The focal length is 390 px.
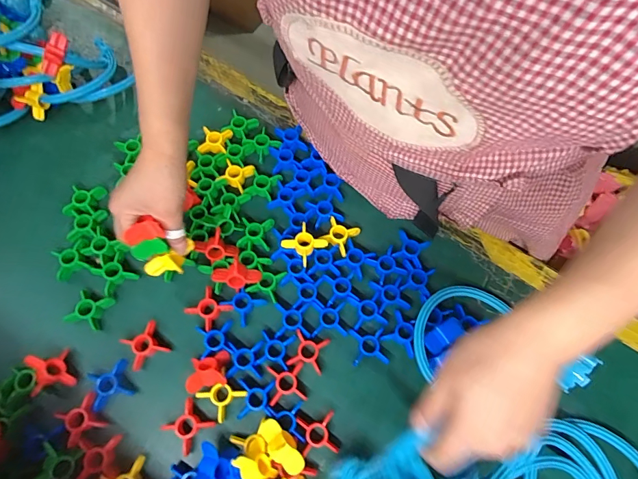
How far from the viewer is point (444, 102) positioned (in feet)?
0.676

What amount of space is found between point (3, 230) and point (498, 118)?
0.574 meters

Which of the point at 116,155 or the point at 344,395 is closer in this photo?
the point at 344,395

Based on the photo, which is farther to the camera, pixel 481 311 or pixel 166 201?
pixel 481 311

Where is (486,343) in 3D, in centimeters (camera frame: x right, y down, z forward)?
(11.4, 7.1, 26.3)

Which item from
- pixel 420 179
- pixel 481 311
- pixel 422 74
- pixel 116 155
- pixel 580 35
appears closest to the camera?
pixel 580 35

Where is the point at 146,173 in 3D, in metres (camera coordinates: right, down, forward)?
(-0.165, -0.063, 0.370)

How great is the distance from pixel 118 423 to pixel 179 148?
298 millimetres

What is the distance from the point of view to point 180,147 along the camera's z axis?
37.8cm

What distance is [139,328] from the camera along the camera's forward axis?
452 mm

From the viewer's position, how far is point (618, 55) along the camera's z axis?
0.137 metres

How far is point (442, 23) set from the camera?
16.0 centimetres

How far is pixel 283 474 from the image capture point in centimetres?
38.8

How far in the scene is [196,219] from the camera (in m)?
0.490

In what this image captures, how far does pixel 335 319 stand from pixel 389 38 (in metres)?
0.330

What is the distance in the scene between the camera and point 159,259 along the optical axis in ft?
1.362

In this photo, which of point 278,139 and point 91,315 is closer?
point 91,315

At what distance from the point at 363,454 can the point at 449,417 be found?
0.612 feet

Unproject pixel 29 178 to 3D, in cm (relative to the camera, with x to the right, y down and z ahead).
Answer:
(-39.1, -8.3, 51.9)

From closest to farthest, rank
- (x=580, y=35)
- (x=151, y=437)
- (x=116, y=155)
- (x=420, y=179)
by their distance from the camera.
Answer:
(x=580, y=35) < (x=420, y=179) < (x=151, y=437) < (x=116, y=155)

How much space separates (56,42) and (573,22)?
603 millimetres

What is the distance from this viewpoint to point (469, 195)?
381mm

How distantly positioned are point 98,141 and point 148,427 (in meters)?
0.388
